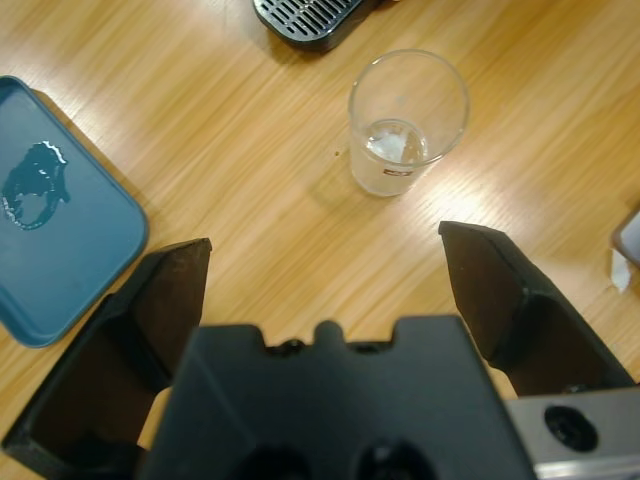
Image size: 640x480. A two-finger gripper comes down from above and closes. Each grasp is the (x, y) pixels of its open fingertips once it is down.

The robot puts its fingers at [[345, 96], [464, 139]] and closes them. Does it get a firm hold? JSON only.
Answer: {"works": true}

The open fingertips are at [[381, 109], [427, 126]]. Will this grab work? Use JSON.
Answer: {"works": false, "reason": "too_narrow"}

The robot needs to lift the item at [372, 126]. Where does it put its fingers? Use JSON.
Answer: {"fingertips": [[340, 137], [437, 176]]}

